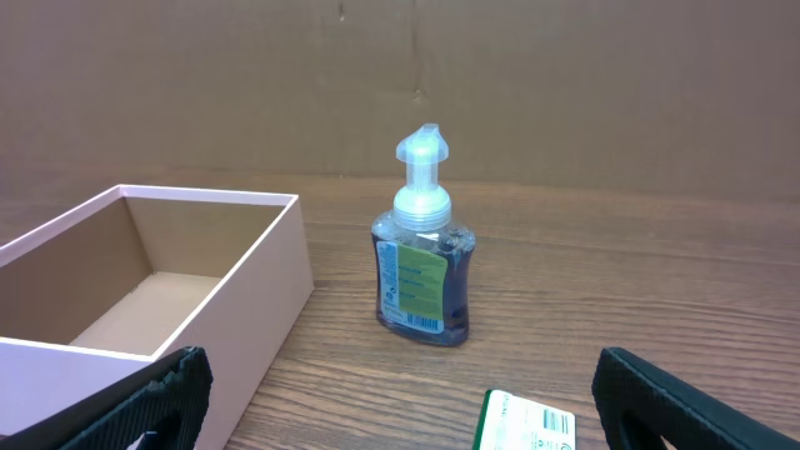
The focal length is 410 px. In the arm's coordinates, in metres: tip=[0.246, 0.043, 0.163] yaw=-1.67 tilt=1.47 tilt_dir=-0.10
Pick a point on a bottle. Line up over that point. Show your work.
Bottle: at (423, 244)
Going straight down, the gripper lands: below the picture
Error right in the picture ≈ 0.016 m
Error up in the picture ≈ 0.181 m
Picture right, in the arm's axes = (cos(yaw), sin(yaw)) = (cos(-1.67), sin(-1.67)) = (-0.099, -0.995)
Picture up, in the arm's axes = (-sin(yaw), cos(yaw)) = (0.995, -0.099)
Move = error right × picture right + error up × picture up = 0.016 × (-0.099, -0.995) + 0.181 × (0.995, -0.099) = (0.179, -0.034) m
Target = tip + move = (0.246, 0.043) + (0.179, -0.034) = (0.425, 0.009) m
Length of the move = √(0.179² + (-0.034)²) = 0.182 m
Lined up before moving (within 0.02 m)? 0.182 ≥ 0.02, so no
